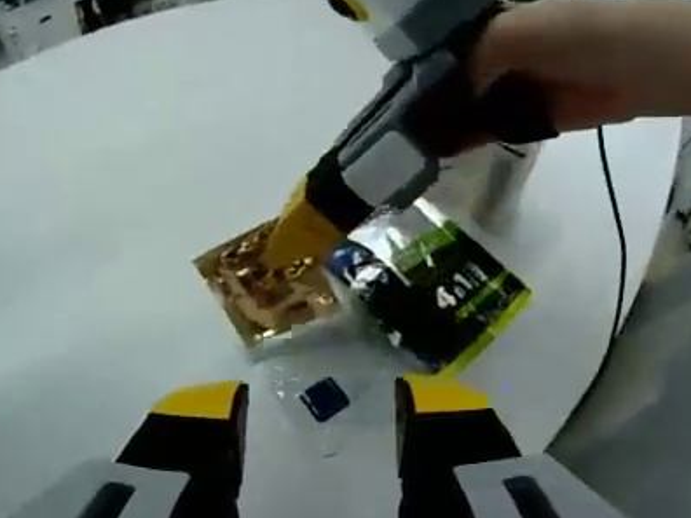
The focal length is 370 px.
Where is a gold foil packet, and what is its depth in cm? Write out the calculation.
Position in the image: (266, 304)
Endpoints: (240, 235), (291, 326)
Apparent size = √((291 − 240)² + (326 − 235)²) = 104 px
True size ≈ 5.9 cm
Distance from the camera = focal length × true size ÷ apparent size = 370 × 5.9 ÷ 104 = 21.0 cm
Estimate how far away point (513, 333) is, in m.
0.221
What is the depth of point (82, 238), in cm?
29.1
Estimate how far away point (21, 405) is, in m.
0.176
